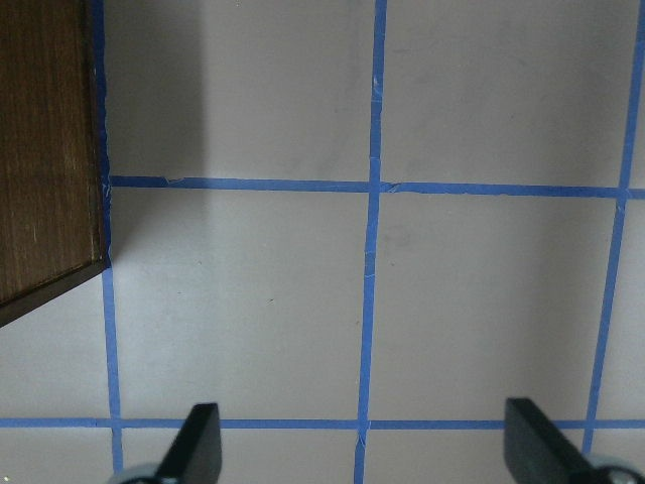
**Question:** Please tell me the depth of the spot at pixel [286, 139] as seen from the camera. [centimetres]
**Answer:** About 44.2 centimetres.

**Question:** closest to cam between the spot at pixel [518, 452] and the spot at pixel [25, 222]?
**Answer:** The spot at pixel [518, 452].

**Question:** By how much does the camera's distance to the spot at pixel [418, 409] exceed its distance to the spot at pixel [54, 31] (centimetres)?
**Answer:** About 14.0 centimetres.

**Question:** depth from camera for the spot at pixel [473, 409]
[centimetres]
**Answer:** About 49.6 centimetres.

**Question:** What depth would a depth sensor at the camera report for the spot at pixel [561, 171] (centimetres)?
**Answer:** About 45.5 centimetres.

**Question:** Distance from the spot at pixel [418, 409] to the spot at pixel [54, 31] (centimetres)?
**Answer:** About 47.5 centimetres.

